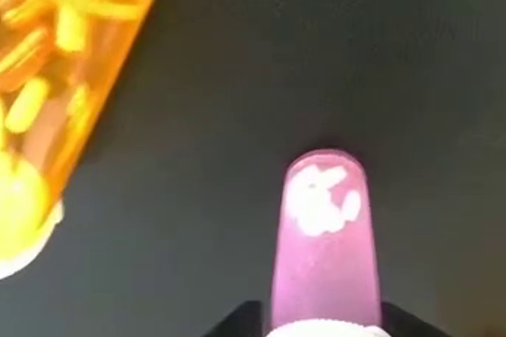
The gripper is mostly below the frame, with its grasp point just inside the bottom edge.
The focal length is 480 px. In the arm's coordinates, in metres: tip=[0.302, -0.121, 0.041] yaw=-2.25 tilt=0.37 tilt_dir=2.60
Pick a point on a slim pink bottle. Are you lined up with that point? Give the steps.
Slim pink bottle: pixel (323, 270)
Going straight down, the gripper lands at: (319, 321)
Error right in the picture ≈ 0.000 m
Error up in the picture ≈ 0.019 m
Picture right, in the arm's axes = (cos(yaw), sin(yaw)) = (cos(-2.25), sin(-2.25)) = (-0.628, -0.778)
Picture up, in the arm's axes = (-sin(yaw), cos(yaw)) = (0.778, -0.628)
Move = error right × picture right + error up × picture up = 0.000 × (-0.628, -0.778) + 0.019 × (0.778, -0.628) = (0.015, -0.012) m
Goal = tip + move = (0.302, -0.121) + (0.015, -0.012) = (0.317, -0.133) m
Distance to move = √(0.015² + (-0.012)²) = 0.019 m
Lined up (within 0.02 m)? 0.019 < 0.02, so yes
